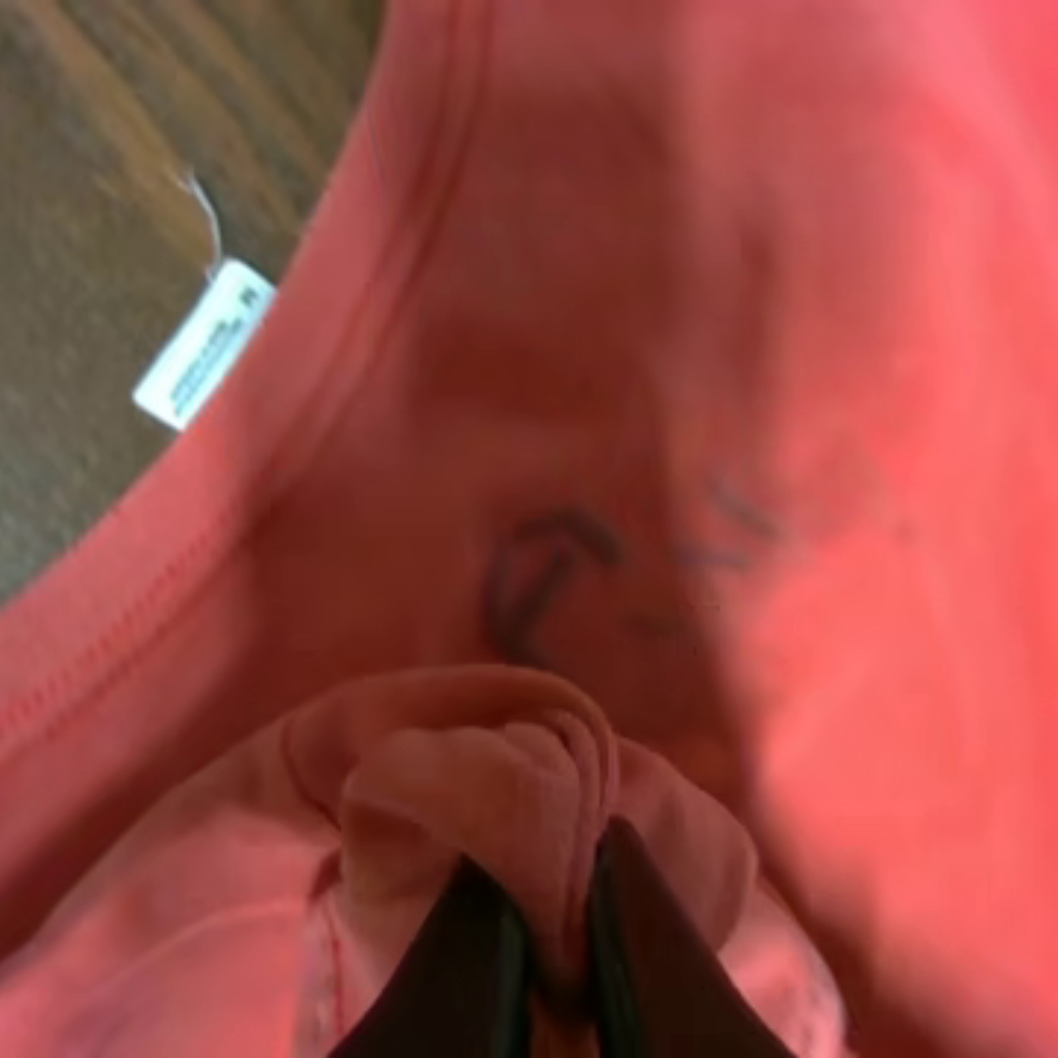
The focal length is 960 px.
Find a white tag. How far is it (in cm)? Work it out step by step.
Pixel: (204, 351)
Opposite edges: (156, 417), (254, 274)
Size in the image = √((254 - 156)² + (417 - 274)²) = 173 px
Physical size ≈ 3.3 cm
Depth = focal length × physical size / size in the image = 960 × 3.3 / 173 = 18.3 cm
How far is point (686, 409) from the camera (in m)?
0.223
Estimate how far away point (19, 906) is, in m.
0.160
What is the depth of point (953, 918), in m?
0.269
